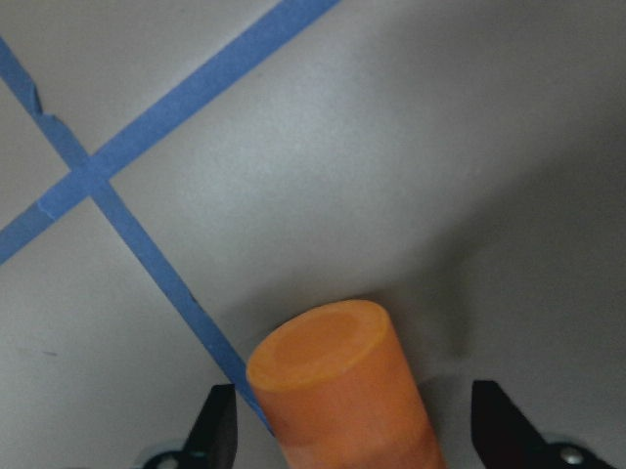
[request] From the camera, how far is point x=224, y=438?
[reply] 0.126 m
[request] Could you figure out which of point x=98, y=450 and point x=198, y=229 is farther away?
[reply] point x=98, y=450
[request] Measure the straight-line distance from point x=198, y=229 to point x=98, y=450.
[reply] 0.121 m
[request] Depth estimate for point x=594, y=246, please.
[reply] 0.134 m
